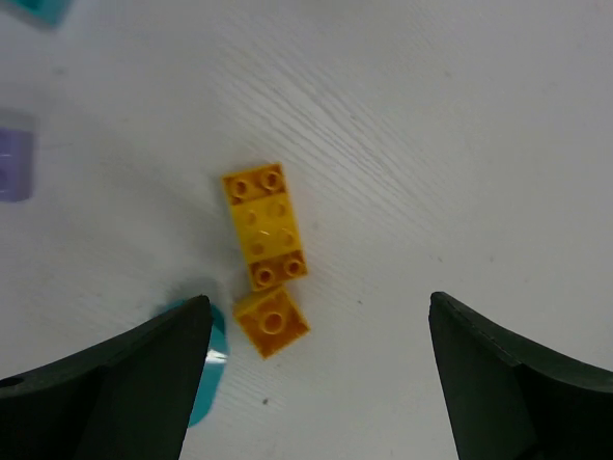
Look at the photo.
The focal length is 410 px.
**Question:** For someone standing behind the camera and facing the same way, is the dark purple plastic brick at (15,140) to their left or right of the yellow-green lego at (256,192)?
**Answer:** Left.

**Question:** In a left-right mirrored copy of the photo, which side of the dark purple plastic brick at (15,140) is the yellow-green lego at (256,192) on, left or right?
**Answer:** Left.

